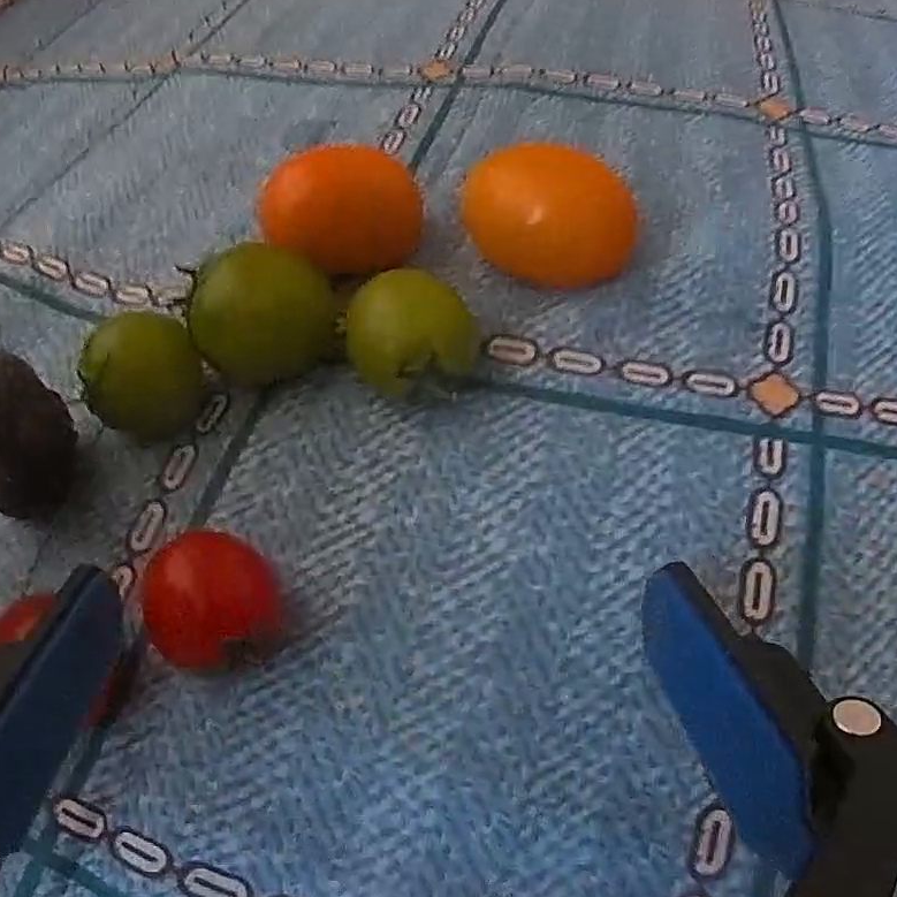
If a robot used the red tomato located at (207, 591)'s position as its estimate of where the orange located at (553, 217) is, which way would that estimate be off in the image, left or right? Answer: left
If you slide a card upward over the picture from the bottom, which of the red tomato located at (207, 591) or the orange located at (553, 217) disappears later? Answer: the orange
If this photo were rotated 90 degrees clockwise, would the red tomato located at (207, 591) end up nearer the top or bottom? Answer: top
